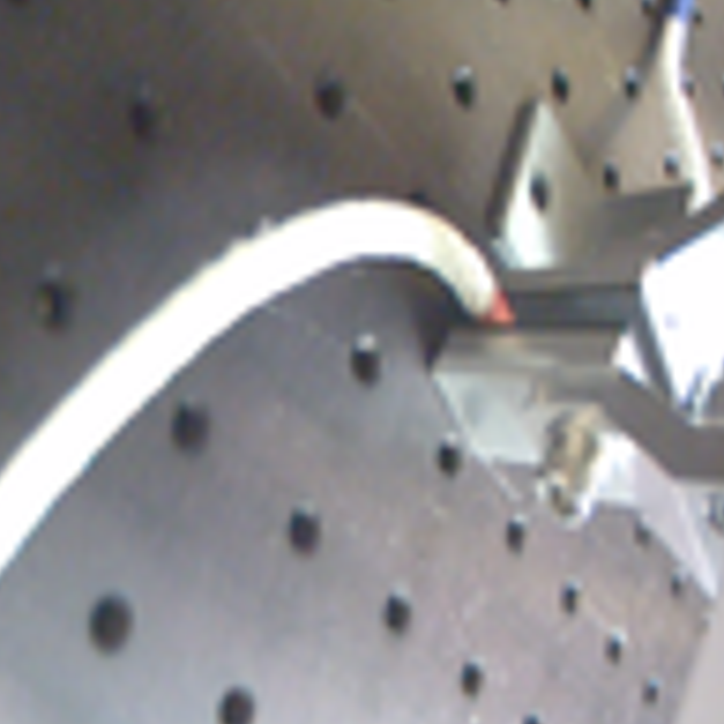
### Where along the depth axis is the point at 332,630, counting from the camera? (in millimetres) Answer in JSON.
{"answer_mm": 130}

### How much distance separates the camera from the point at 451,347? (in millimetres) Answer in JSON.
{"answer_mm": 142}

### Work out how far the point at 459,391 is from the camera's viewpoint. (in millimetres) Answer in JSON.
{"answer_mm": 141}

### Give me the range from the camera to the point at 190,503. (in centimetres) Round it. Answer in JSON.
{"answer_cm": 11}

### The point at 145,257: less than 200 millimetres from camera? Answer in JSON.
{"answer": true}

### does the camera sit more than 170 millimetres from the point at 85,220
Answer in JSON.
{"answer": false}

